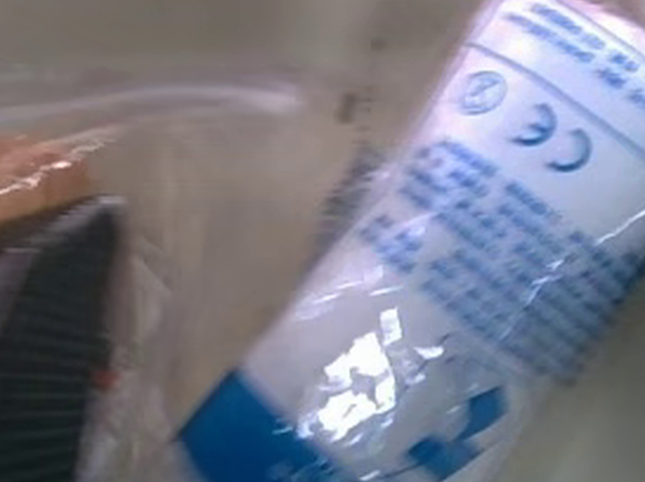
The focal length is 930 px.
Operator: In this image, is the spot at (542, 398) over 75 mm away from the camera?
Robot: yep
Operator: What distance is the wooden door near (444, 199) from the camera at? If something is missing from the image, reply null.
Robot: null
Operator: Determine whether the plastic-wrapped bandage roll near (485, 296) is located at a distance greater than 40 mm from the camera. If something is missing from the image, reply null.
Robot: yep
